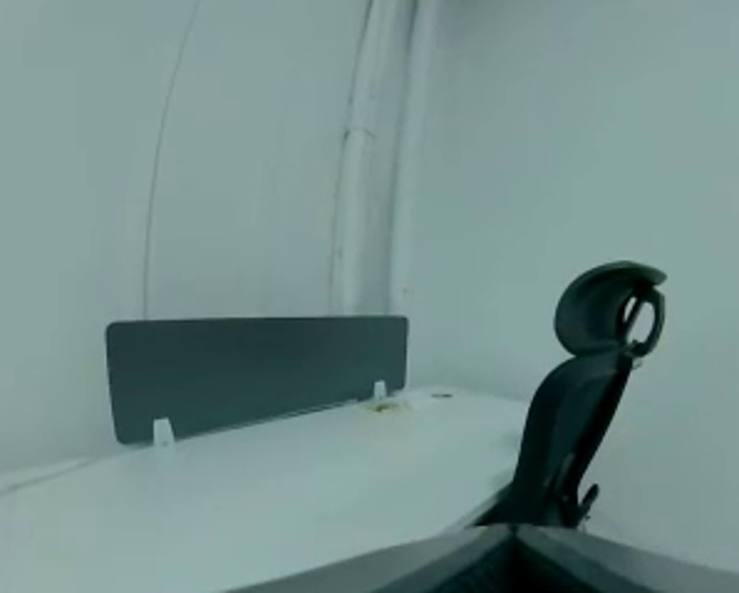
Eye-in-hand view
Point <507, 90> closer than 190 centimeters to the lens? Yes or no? yes
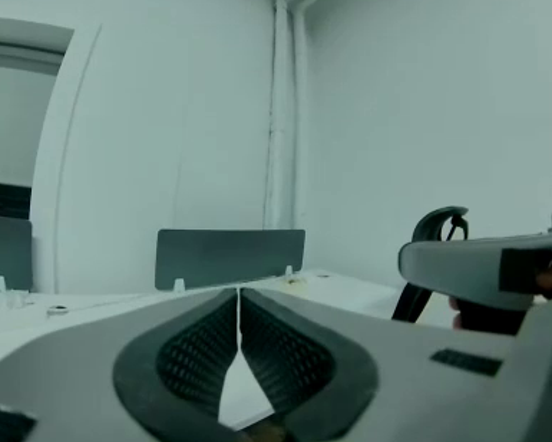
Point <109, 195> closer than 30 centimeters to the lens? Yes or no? no
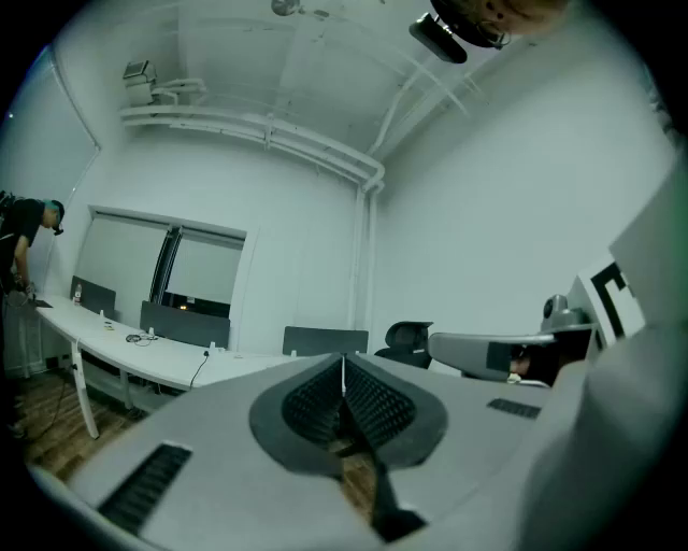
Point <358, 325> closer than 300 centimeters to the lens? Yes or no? yes
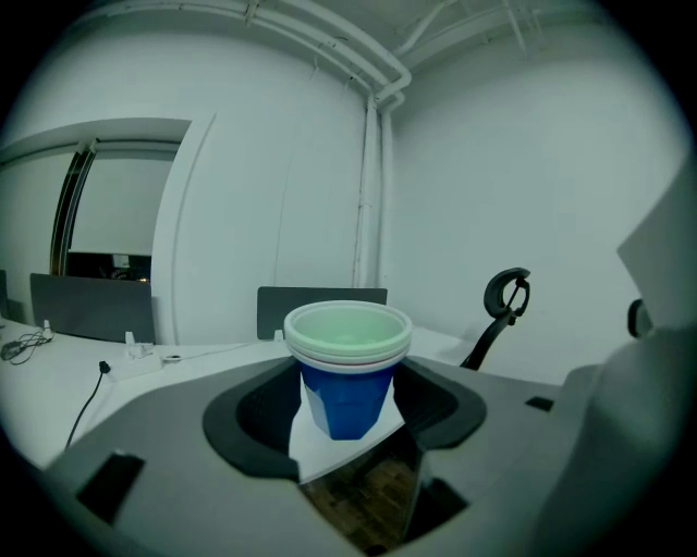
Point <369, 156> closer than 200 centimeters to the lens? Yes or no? yes
